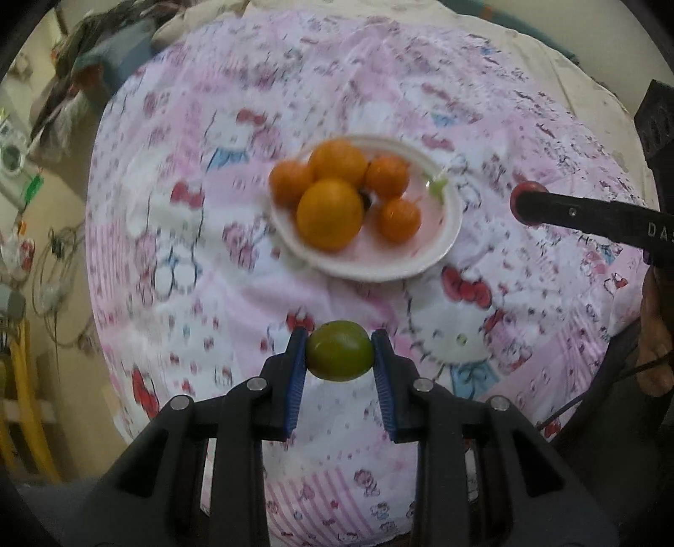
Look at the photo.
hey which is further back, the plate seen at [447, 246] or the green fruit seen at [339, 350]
plate

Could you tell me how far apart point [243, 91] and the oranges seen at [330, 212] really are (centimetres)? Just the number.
31.1

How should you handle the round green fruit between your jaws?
Hold it with gentle, steady pressure so that it neither slips out nor gets bruised.

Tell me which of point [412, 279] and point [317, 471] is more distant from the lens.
point [412, 279]

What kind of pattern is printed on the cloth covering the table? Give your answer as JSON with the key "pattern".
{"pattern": "cartoon cat characters with bows"}

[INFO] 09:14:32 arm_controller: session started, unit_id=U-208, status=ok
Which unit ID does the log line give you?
The log line gives the unit ID as U-208.

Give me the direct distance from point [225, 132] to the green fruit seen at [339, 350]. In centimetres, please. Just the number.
32.5

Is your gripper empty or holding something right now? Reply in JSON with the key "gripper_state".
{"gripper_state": "holding something"}

